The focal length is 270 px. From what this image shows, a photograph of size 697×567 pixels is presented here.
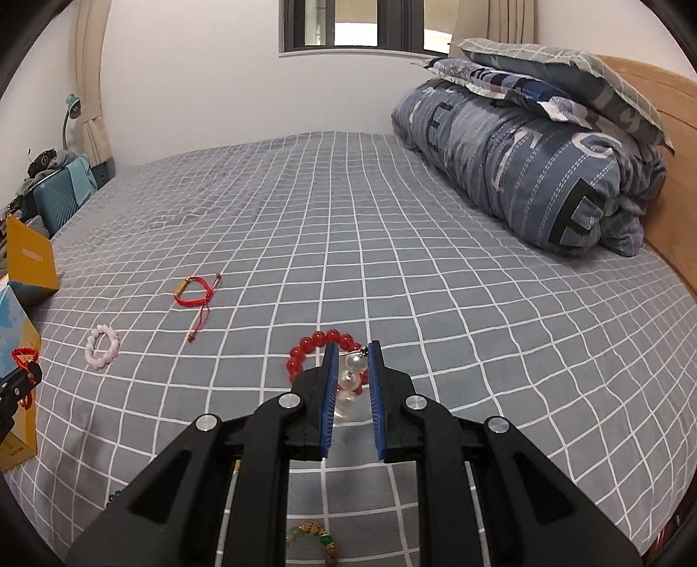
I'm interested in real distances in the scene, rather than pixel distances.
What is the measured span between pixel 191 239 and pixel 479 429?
0.536 meters

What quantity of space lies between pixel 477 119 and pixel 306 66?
748mm

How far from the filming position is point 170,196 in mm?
669

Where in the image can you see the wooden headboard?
(671, 144)

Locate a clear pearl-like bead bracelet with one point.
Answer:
(351,384)

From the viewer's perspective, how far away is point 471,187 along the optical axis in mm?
542

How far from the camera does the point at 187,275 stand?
0.345m

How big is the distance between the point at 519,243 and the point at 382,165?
494mm

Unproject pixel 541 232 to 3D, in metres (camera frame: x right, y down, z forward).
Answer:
(0.322, -0.089, 0.380)

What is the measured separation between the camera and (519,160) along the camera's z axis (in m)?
0.363

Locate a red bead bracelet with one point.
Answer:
(305, 353)

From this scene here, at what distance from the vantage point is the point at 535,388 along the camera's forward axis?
0.636 ft

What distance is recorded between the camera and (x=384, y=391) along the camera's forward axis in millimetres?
81

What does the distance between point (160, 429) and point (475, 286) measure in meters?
0.373

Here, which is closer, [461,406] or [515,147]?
[461,406]

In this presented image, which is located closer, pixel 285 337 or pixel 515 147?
pixel 285 337

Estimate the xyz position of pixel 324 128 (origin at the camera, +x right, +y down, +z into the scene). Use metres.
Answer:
(-0.131, -0.645, 0.971)

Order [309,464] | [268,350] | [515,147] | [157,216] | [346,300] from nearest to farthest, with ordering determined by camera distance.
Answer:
[309,464] → [268,350] → [346,300] → [515,147] → [157,216]

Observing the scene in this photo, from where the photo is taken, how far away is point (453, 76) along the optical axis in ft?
1.851

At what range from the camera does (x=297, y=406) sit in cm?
7.1
